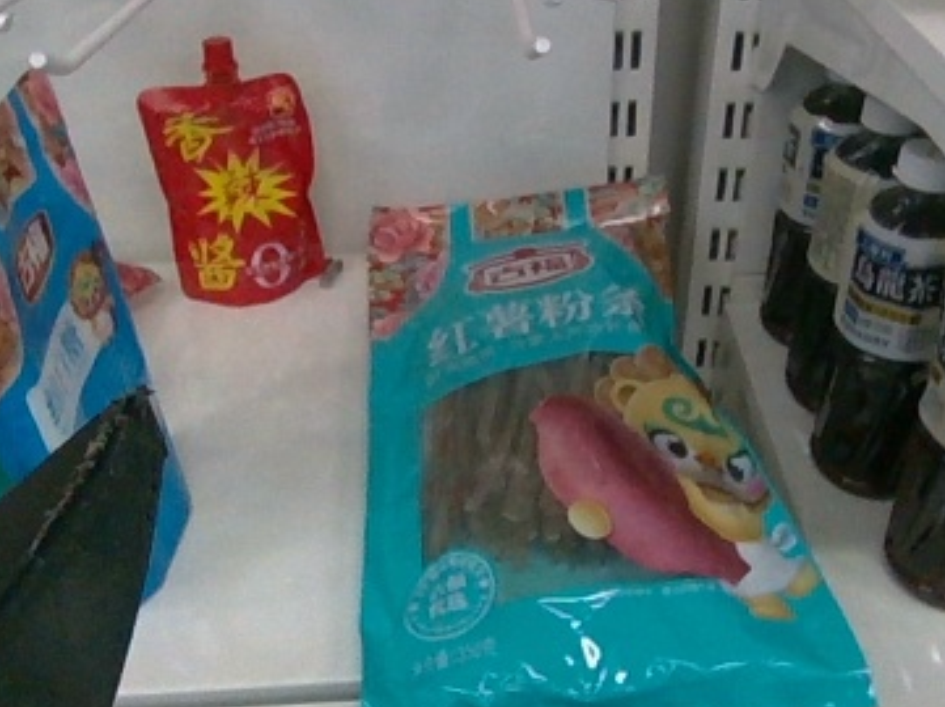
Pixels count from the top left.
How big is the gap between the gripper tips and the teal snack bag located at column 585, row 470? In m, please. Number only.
0.392
